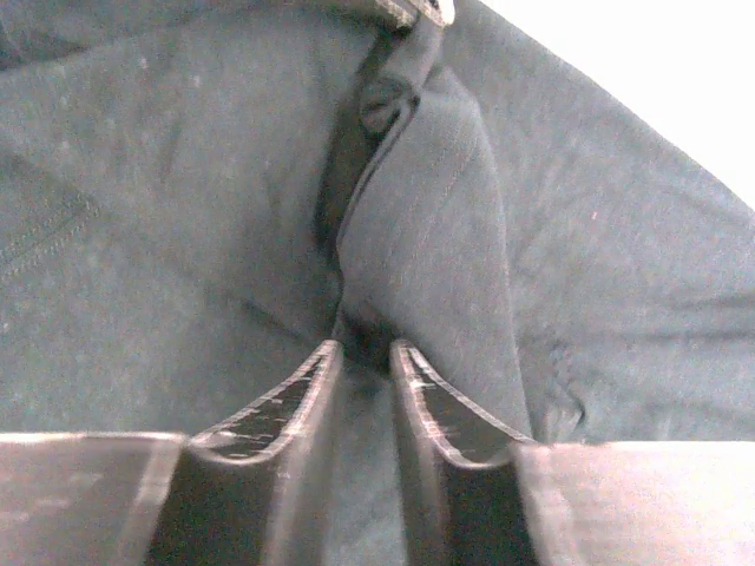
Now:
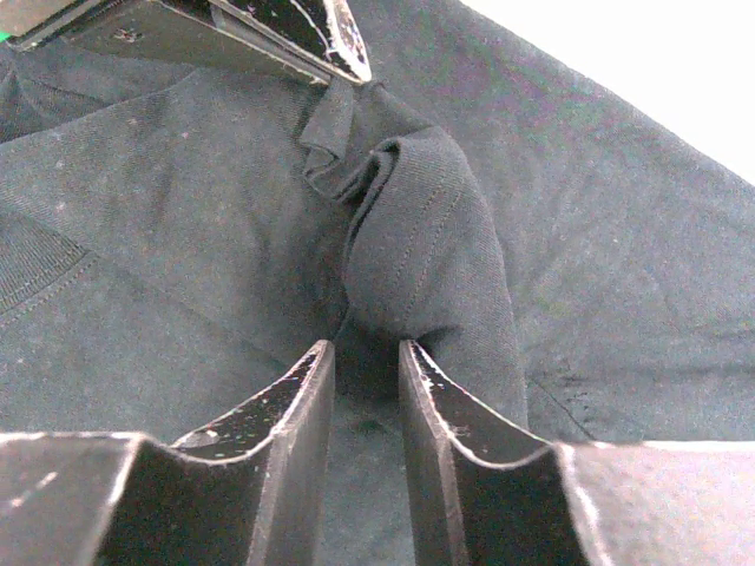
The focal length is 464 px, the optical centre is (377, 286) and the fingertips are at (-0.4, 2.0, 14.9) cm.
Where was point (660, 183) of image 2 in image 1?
[632, 164]
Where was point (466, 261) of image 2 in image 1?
[470, 222]
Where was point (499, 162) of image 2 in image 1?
[493, 133]
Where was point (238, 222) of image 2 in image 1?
[250, 176]
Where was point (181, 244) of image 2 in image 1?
[188, 195]
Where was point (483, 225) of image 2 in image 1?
[488, 190]
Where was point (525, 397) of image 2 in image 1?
[517, 363]
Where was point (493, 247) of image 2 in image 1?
[497, 212]
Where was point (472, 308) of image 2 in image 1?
[472, 270]
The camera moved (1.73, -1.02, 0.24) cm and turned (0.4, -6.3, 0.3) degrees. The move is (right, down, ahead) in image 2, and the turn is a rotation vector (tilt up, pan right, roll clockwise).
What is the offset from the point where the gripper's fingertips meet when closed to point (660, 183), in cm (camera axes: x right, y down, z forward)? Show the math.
In image 1: (632, 164)
Lens distortion: small
Without the rotation = (632, 164) rotated by (-0.4, 6.3, -0.3) degrees = (702, 157)
Parallax in x = 702 - 660 = 42 px
Pixels from centre = 702 - 377 = 325 px
Depth = (focal length · move right - pixels from centre · move ahead) / parallax = (464 · 1.73 - 325 · 0.24) / 42 = (802.72 - 78) / 42 = 724.72 / 42 = 17.3 cm
Right of the camera ≈ 10.7 cm
Down from the camera ≈ -3.9 cm
Offset = (right, down, depth) - fingertips = (10.7, -3.9, 17.3) - (-0.4, 2.0, 14.9) = (11.1, -5.9, 2.4) cm
If I closed now, would that point be between the fingertips? no
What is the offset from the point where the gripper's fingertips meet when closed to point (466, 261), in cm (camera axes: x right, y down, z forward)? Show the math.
In image 1: (470, 222)
Lens distortion: small
Without the rotation = (470, 222) rotated by (-0.4, 6.3, -0.3) degrees = (524, 223)
Parallax in x = 524 - 466 = 58 px
Pixels from centre = 524 - 377 = 147 px
Depth = (focal length · move right - pixels from centre · move ahead) / parallax = (464 · 1.73 - 147 · 0.24) / 58 = (802.72 - 35.28) / 58 = 767.44 / 58 = 13.2 cm
Right of the camera = (x - centre x) · depth / focal length = (466 - 377) · 13.2 / 464 = 2.5 cm
Down from the camera = (y - centre y) · depth / focal length = (261 - 286) · 13.2 / 464 = -0.7 cm
Offset = (right, down, depth) - fingertips = (2.5, -0.7, 13.2) - (-0.4, 2.0, 14.9) = (2.9, -2.7, -1.7) cm
If I closed now, would that point be between the fingertips? no
